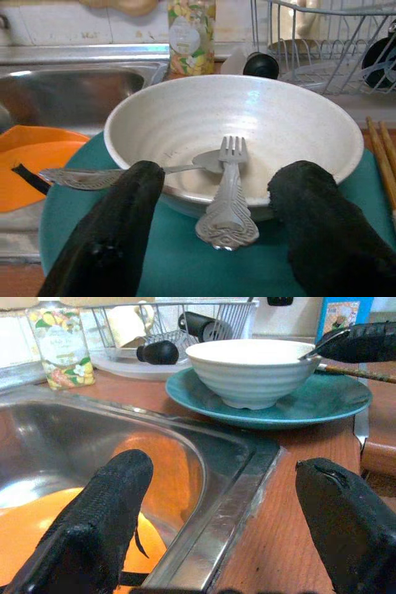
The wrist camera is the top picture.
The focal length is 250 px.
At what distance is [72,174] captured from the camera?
0.113m

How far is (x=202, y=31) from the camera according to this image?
16.00 inches

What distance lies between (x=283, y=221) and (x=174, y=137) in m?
0.148

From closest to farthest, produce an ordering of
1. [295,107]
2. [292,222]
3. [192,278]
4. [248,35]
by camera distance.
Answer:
1. [292,222]
2. [192,278]
3. [295,107]
4. [248,35]

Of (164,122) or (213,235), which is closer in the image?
(213,235)

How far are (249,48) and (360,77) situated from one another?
228mm

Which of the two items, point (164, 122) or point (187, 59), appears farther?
point (187, 59)

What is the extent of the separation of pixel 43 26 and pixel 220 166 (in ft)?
1.880

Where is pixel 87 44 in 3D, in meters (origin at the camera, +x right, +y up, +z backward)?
(-0.248, 0.229, -0.559)

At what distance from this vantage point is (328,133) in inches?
6.79

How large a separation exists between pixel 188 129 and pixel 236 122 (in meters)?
0.046

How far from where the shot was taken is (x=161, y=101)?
21.7 centimetres

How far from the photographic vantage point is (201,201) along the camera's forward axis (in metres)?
0.116

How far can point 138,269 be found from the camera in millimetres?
69

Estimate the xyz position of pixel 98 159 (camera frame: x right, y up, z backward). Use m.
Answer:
(-0.082, -0.011, -0.206)

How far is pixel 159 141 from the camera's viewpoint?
210 millimetres

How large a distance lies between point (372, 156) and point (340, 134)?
54mm

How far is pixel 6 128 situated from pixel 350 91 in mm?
624

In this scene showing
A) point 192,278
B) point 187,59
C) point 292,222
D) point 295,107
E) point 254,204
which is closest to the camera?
point 292,222

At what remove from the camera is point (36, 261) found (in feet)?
0.527

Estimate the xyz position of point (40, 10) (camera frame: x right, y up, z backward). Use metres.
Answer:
(-0.335, 0.289, -0.530)

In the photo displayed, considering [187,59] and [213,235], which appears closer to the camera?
[213,235]

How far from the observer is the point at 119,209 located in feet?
0.222
